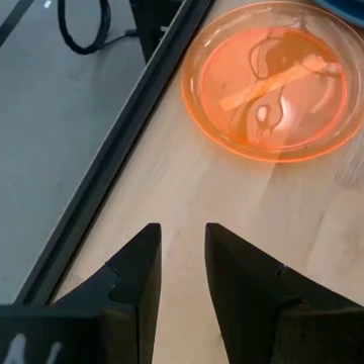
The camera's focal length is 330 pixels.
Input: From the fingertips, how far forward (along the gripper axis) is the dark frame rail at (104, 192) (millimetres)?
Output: approximately 152 millimetres
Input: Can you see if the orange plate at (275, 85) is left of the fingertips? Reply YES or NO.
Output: NO
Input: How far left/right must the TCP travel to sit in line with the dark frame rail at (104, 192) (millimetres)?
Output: left 53 millimetres
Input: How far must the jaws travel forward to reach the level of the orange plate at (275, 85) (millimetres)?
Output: approximately 200 millimetres
